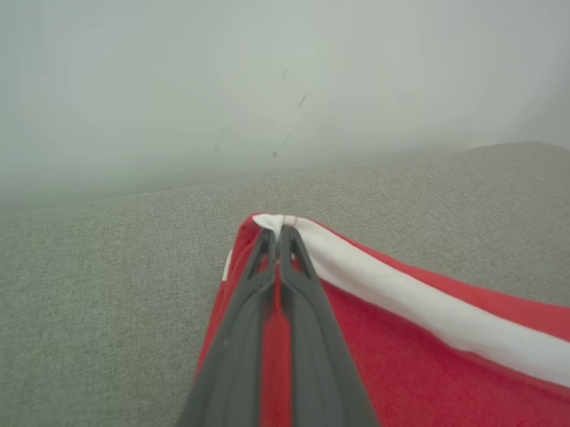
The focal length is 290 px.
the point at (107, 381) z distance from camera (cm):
14.2
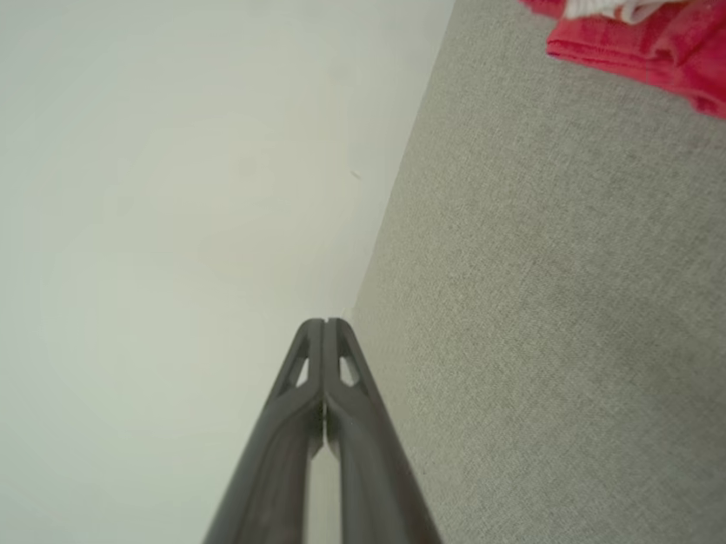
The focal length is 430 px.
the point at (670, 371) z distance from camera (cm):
12.7
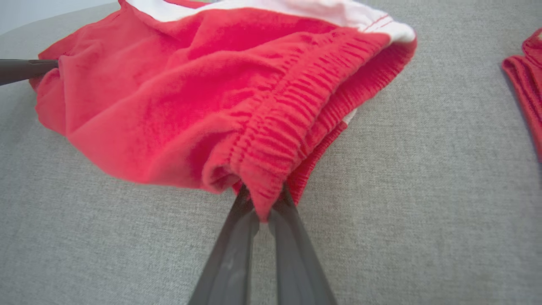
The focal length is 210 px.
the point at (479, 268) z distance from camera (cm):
8.6
